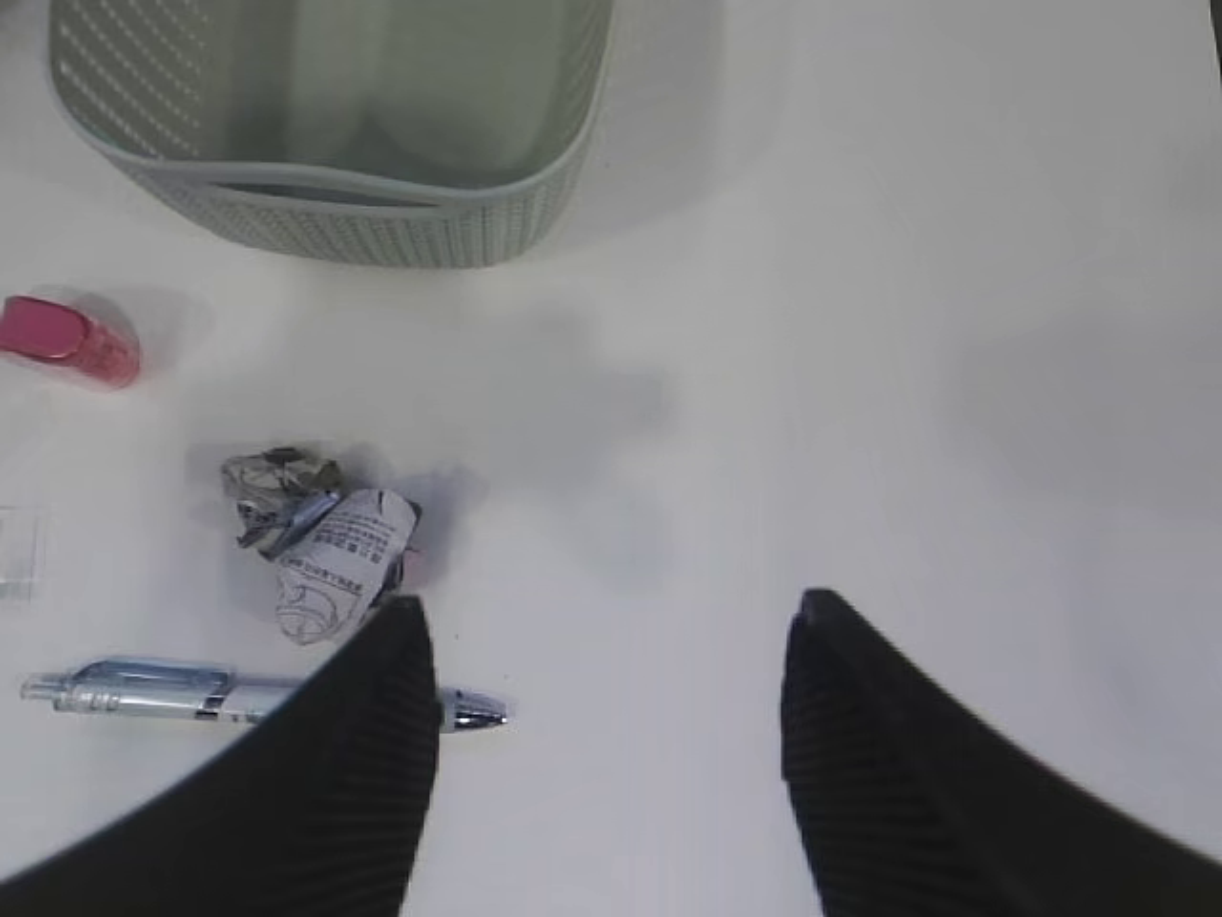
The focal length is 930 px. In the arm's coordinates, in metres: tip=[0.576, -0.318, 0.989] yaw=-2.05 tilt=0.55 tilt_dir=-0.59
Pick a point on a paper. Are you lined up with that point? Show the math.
Paper: pixel (316, 535)
Spot straight below the gripper: (553, 568)
Offset right in the picture: about -0.075 m
Offset up in the picture: about 0.012 m
Picture right, in the arm's axes = (cos(yaw), sin(yaw)) = (cos(-2.05), sin(-2.05)) = (-0.461, -0.887)
Picture up, in the arm's axes = (-sin(yaw), cos(yaw)) = (0.887, -0.461)
Move = offset right * picture right + offset up * picture up = -0.075 * (-0.461, -0.887) + 0.012 * (0.887, -0.461) = (0.045, 0.061) m
New position = tip + move = (0.576, -0.318) + (0.045, 0.061) = (0.621, -0.257) m
Length of the move = sqrt(0.045^2 + 0.061^2) = 0.076 m
Lined up (within 0.02 m)? 0.076 >= 0.02, so no
